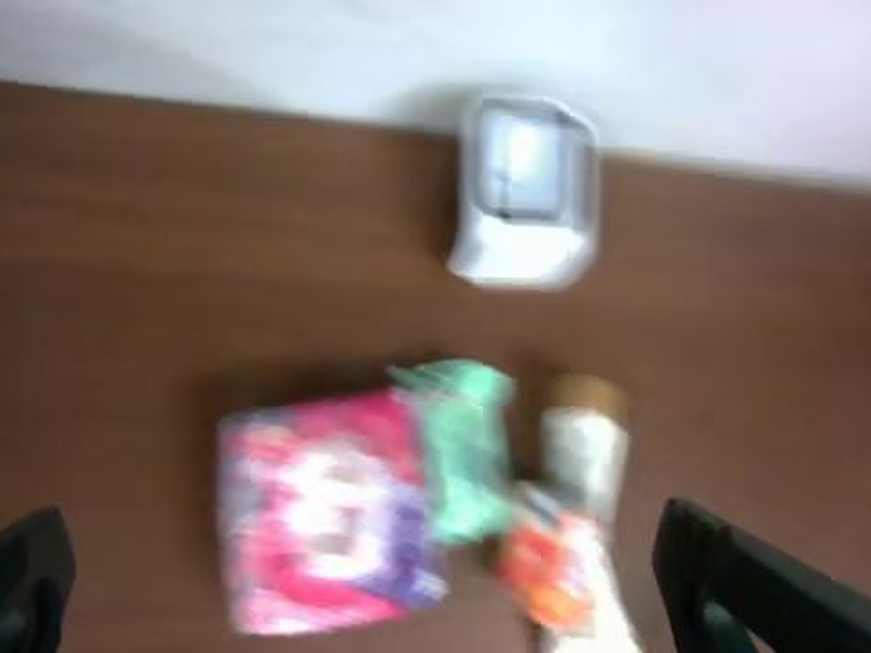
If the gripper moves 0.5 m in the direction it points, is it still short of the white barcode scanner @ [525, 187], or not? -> No
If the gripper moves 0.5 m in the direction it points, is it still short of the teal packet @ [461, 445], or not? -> No
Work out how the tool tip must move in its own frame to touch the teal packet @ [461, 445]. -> It's 6.2 cm to the right, 16.9 cm down and 24.7 cm forward.
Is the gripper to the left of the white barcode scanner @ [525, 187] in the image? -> Yes
